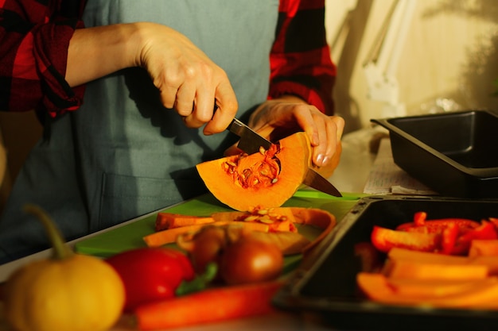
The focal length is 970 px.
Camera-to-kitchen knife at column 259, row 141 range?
around 113.9 cm
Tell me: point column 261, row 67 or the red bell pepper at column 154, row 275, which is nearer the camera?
the red bell pepper at column 154, row 275
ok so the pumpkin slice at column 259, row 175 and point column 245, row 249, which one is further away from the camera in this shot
the pumpkin slice at column 259, row 175
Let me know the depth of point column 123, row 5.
around 118.1 cm
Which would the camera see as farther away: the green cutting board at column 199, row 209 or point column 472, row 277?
the green cutting board at column 199, row 209
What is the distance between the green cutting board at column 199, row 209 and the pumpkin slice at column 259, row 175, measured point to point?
around 8.2 cm
